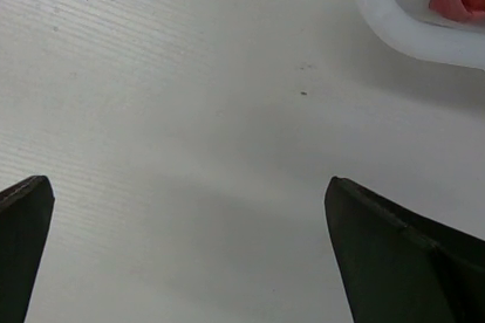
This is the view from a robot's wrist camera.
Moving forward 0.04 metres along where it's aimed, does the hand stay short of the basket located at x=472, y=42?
yep
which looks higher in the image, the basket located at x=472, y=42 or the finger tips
the basket located at x=472, y=42
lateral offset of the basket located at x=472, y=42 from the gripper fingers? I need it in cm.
11.2 to the right
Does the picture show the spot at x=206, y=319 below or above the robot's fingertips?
below
